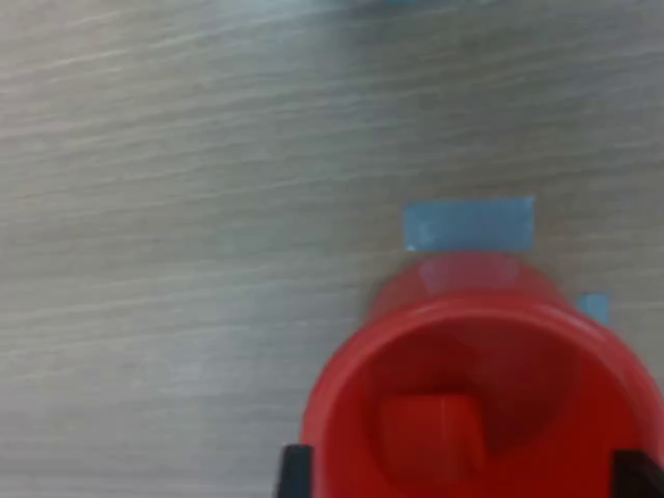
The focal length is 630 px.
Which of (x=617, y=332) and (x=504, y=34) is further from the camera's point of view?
(x=617, y=332)

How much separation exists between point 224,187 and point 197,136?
2.0 centimetres

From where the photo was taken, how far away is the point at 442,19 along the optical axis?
207 millimetres

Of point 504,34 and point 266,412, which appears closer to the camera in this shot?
point 504,34

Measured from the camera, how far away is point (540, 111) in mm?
210

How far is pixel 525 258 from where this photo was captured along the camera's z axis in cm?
22.4

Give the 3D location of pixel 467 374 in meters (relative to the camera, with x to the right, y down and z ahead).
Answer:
(0.050, 0.045, 0.233)

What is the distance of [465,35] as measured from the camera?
20.7cm

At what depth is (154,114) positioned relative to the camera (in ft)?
0.757

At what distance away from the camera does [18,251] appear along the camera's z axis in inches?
10.01

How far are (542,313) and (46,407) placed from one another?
0.216m

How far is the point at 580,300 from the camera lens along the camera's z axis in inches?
8.85

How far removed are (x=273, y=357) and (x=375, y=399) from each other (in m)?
0.045

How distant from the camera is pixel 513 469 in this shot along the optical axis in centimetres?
22.4

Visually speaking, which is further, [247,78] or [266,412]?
[266,412]

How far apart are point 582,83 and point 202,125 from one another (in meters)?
0.129

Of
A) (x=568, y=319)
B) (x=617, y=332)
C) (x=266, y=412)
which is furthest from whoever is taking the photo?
(x=266, y=412)

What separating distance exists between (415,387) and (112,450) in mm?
134

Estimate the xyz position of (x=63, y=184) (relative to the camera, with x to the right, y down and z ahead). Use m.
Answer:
(-0.102, -0.025, 0.243)

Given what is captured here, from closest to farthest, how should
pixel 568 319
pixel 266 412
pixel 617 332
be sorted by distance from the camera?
pixel 568 319 → pixel 617 332 → pixel 266 412

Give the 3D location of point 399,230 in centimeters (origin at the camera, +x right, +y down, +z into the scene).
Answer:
(2.5, -0.7, 22.8)

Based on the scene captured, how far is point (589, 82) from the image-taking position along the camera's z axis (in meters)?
0.205

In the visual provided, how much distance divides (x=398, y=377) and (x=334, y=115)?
98 mm
